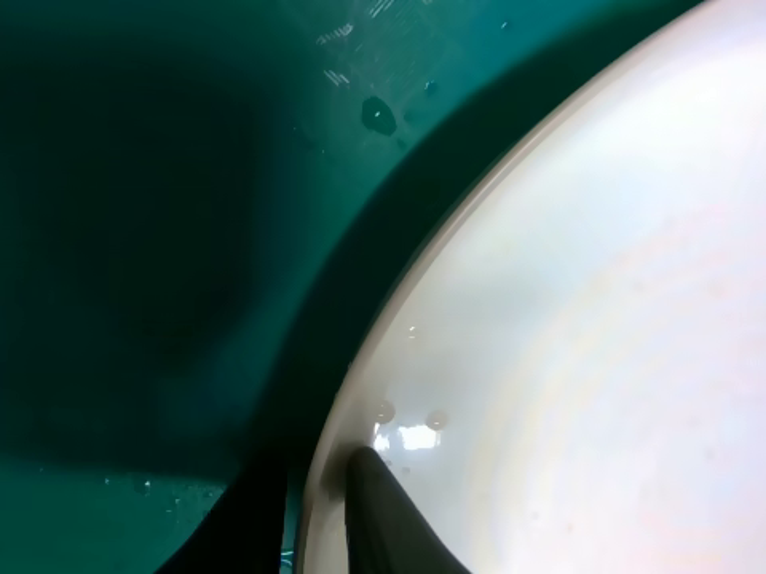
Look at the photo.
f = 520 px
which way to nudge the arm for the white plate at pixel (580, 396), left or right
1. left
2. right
2.
